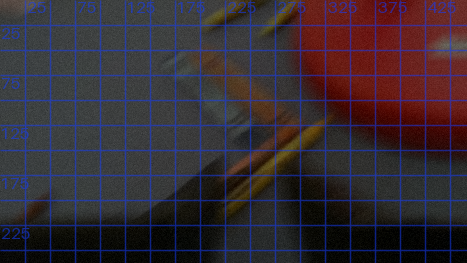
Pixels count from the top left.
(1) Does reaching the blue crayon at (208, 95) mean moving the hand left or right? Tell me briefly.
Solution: The blue crayon at (208, 95)? left.
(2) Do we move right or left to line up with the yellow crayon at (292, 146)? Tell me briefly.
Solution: Right, no doubt.
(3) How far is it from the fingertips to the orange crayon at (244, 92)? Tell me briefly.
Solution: Distance is 53 mm.
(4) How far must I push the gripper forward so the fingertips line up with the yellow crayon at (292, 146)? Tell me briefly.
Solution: About 16 mm.
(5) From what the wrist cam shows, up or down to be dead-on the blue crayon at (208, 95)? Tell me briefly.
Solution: Move the hand up.
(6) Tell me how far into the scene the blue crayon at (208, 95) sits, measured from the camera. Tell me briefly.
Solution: It's 145 mm away.
